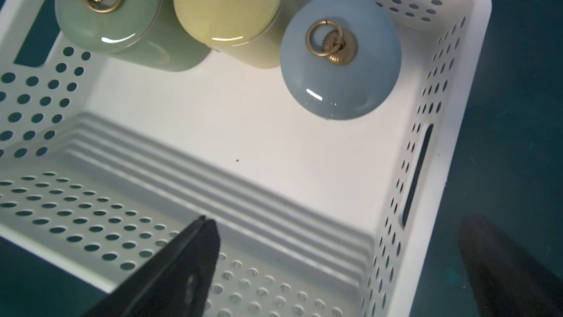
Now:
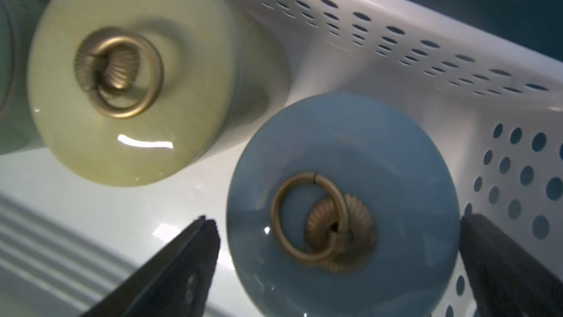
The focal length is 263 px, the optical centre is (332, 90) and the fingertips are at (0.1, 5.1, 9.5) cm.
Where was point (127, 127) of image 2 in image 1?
[234, 6]
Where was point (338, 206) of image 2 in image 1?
[338, 33]
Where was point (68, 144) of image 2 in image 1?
[204, 17]
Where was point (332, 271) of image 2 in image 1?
[332, 61]
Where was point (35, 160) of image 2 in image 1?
[133, 86]
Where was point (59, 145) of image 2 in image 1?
[198, 19]
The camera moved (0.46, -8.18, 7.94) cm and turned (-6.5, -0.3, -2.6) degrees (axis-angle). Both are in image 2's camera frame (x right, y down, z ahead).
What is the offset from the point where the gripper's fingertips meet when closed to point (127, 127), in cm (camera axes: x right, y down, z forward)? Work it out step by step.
Same point in image 1: (234, 6)
Lens distortion: small, but non-square pixels can throw off triangulation
Depth ~ 8.8 cm
Right of the camera = (x - centre x) * depth / focal length = (127 - 332) * 8.8 / 263 = -6.9 cm
Down from the camera = (y - centre y) * depth / focal length = (127 - 90) * 8.8 / 263 = 1.2 cm
Offset = (right, down, depth) - fingertips = (-6.9, 1.2, 8.8) - (0.1, 5.1, 9.5) = (-7.0, -3.9, -0.7) cm
Would closing now pinch that exact spot? no
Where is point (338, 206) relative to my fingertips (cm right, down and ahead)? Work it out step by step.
Same point in image 1: (338, 33)
Lens distortion: small, but non-square pixels can throw off triangulation
Depth ~ 7.3 cm
Right of the camera ~ 0.1 cm
Down from the camera ~ 3.0 cm
Offset = (right, down, depth) - fingertips = (0.1, 3.0, 7.3) - (0.1, 5.1, 9.5) = (0.0, -2.1, -2.2) cm
Would closing now pinch that exact spot? no
